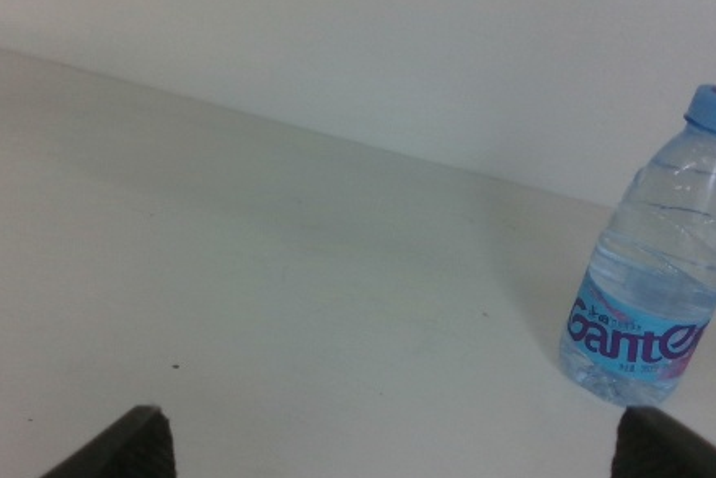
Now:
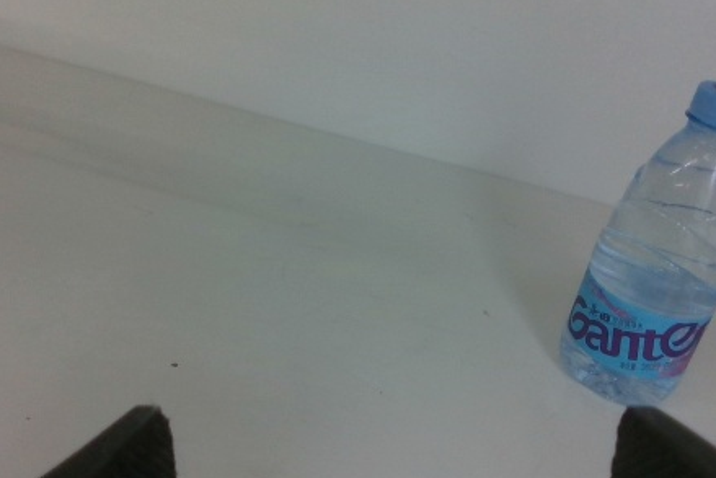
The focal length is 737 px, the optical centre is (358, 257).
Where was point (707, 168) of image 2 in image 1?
[705, 171]
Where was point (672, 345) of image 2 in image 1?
[671, 346]
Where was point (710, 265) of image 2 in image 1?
[708, 267]
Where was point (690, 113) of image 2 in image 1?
[689, 116]
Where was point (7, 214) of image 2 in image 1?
[7, 216]
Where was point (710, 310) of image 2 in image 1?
[708, 312]
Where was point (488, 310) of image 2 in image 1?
[487, 312]
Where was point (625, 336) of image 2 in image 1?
[624, 338]
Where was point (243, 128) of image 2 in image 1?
[243, 130]
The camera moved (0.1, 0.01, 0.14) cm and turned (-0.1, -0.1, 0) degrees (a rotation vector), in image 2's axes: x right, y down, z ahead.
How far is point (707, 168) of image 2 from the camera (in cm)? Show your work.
Same point in image 1: (705, 171)
Lens distortion: small
With the camera's turn undone = (705, 171) rotated by (0.1, 0.1, 0) degrees = (707, 170)
Shift in y = 170 - 168 = 2 px, too small to triangulate
Depth by eye ≈ 33.5 cm
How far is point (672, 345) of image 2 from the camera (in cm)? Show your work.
Same point in image 1: (671, 346)
Lens distortion: small
With the camera's turn undone = (671, 346) rotated by (0.1, 0.1, 0) degrees = (672, 345)
Shift in x = 672 - 672 = 0 px, too small to triangulate
Depth by eye ≈ 36.6 cm
